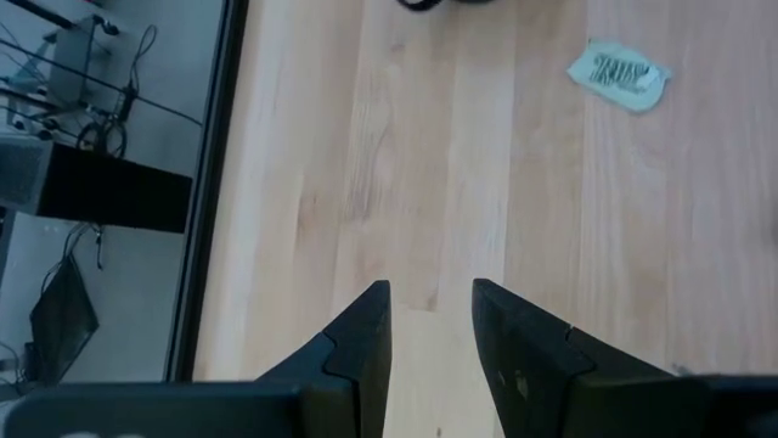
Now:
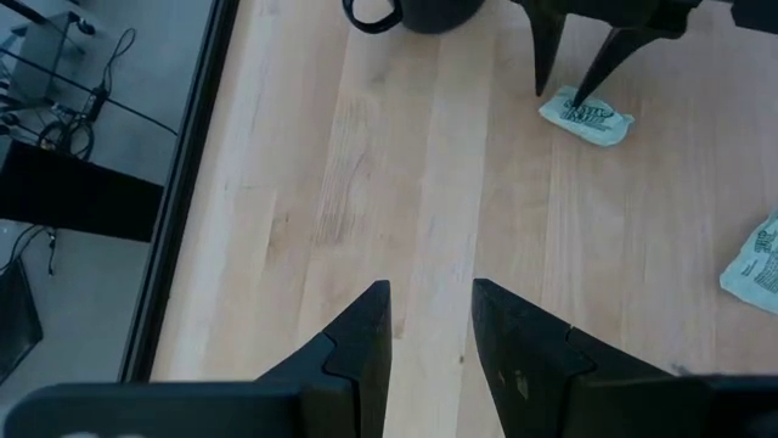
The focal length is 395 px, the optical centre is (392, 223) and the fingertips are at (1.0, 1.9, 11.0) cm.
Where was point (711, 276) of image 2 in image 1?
[768, 231]
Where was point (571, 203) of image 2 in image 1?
[607, 163]
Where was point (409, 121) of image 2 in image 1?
[432, 89]
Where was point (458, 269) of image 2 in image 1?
[490, 236]
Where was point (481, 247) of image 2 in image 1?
[513, 212]
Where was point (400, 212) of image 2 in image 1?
[428, 183]
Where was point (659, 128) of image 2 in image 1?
[702, 79]
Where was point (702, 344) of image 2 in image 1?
[759, 306]
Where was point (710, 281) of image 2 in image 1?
[768, 236]
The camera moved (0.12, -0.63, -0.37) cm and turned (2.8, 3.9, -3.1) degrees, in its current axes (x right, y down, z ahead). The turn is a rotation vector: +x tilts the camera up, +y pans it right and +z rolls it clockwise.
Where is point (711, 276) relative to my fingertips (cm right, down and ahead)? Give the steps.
Match in image 1: (768, 231)
Lens distortion: small
Without the rotation = (768, 231) rotated by (-2.8, -3.9, 3.1) degrees = (720, 268)
Disparity in x = 720 − 711 = 9 px, too small to triangulate
Depth ≈ 22.8 cm
Right of the camera ≈ 18.7 cm
Down from the camera ≈ 3.1 cm
From the fingertips = (right, down, depth) − fingertips = (18.7, 3.1, 22.8) − (1.0, 1.9, 11.0) = (17.7, 1.2, 11.8) cm
Would closing now pinch that exact spot? no
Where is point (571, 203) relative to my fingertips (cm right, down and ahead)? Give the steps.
Match in image 1: (607, 163)
Lens distortion: small
Without the rotation = (607, 163) rotated by (-2.8, -3.9, 3.1) degrees = (575, 195)
Disparity in y = 195 − 203 = -8 px, too small to triangulate
Depth ≈ 26.8 cm
Right of the camera ≈ 12.3 cm
Down from the camera ≈ -1.4 cm
From the fingertips = (right, down, depth) − fingertips = (12.3, -1.4, 26.8) − (1.0, 1.9, 11.0) = (11.3, -3.3, 15.8) cm
Would closing now pinch that exact spot? no
